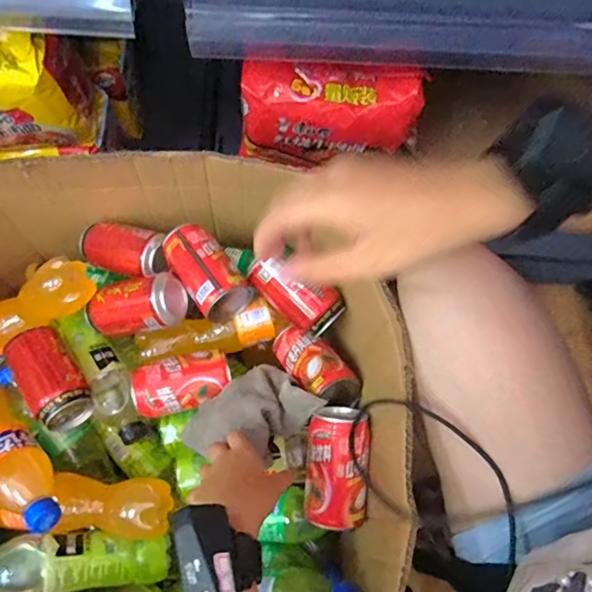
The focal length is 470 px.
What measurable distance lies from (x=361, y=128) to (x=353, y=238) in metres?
0.310

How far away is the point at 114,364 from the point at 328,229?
39.8 cm

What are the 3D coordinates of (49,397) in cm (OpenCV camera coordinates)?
(-26.3, 10.8, 49.1)

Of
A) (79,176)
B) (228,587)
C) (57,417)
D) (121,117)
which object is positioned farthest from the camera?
(121,117)

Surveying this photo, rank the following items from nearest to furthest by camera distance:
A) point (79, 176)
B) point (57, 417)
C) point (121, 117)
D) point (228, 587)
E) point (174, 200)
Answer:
point (228, 587) < point (57, 417) < point (79, 176) < point (174, 200) < point (121, 117)

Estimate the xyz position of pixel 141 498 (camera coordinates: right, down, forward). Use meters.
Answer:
(-0.166, 0.218, 0.491)

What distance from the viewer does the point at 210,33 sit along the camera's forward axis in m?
0.457

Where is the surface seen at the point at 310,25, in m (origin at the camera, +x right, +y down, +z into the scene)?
(0.013, -0.249, 0.451)

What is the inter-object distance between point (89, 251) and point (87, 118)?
175 mm

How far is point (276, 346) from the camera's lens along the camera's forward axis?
1.930 ft

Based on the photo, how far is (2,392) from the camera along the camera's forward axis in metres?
0.555

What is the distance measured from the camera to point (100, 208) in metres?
0.614

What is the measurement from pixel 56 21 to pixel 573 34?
48.9 cm

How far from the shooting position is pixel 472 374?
1.368ft

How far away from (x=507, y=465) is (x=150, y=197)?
0.499m

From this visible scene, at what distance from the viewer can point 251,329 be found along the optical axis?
1.908ft

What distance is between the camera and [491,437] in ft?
1.379

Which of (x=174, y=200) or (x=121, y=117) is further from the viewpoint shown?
(x=121, y=117)

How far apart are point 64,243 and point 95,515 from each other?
1.242 ft

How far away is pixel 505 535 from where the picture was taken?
424 millimetres

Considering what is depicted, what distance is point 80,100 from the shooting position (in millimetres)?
602

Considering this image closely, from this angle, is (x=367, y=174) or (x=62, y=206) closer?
(x=367, y=174)
